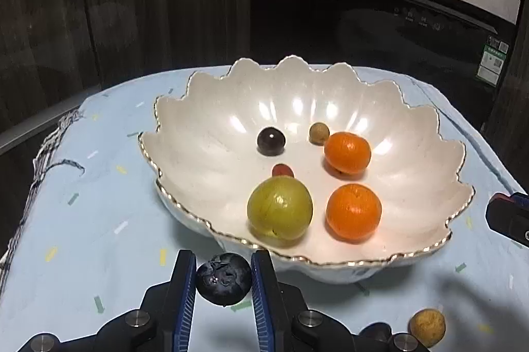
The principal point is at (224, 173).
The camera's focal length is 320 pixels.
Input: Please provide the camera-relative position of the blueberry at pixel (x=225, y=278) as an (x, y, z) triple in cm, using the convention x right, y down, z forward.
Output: [0.2, 3.5, 10.8]
